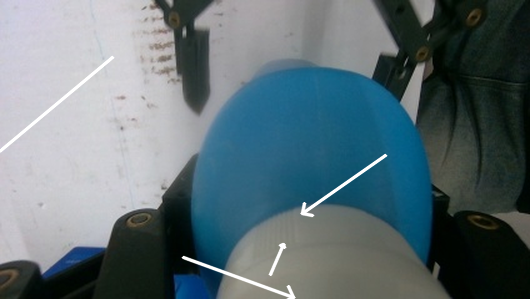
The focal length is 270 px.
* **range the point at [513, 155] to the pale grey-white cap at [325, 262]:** 435 mm
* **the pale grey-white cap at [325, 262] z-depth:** 45 mm
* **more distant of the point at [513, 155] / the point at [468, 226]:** the point at [513, 155]
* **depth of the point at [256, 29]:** 242 mm
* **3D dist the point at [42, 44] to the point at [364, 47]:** 301 mm
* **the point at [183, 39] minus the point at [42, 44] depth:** -122 mm
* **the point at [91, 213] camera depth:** 314 mm
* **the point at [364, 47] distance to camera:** 242 mm
